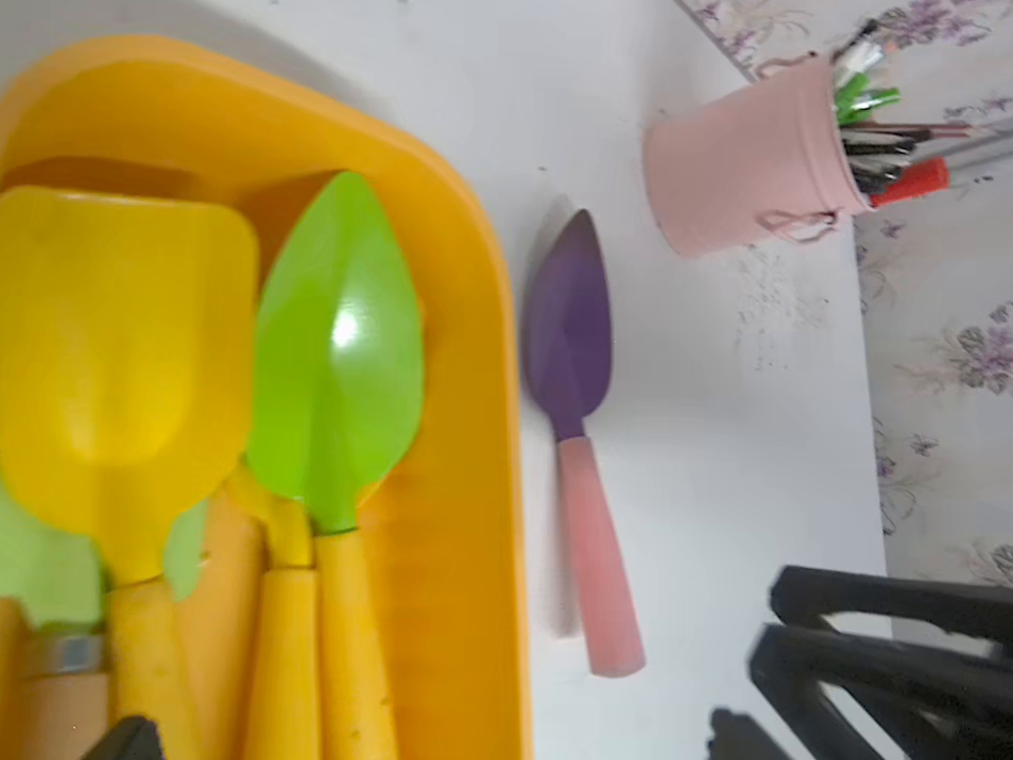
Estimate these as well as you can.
width check, the pink pen cup at [745, 164] vs 30 cm: is it wider
[A] No [B] Yes
-> A
Which is nearer in depth, the pink handle at [588, 521] or the pink pen cup at [745, 164]?
[A] the pink pen cup [B] the pink handle
-> B
The pink handle at [588, 521] to the pink pen cup at [745, 164], how far?
[A] 47.1 cm [B] 97.5 cm [C] 22.7 cm [D] 201.9 cm
-> C
